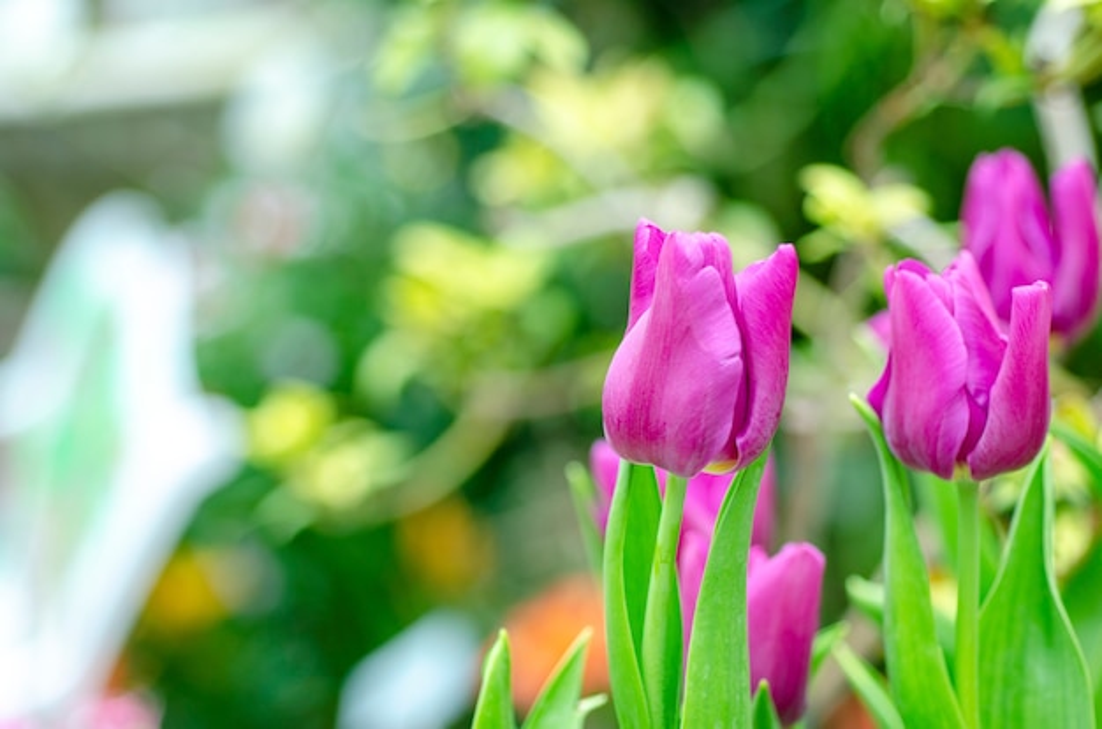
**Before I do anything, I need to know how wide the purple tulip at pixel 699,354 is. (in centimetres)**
4 centimetres.

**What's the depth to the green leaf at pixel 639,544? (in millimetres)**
481 millimetres.

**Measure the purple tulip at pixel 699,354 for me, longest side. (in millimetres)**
57 millimetres.

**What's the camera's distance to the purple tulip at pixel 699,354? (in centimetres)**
45 centimetres.

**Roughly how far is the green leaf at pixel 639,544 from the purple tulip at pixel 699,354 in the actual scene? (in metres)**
0.06 metres.

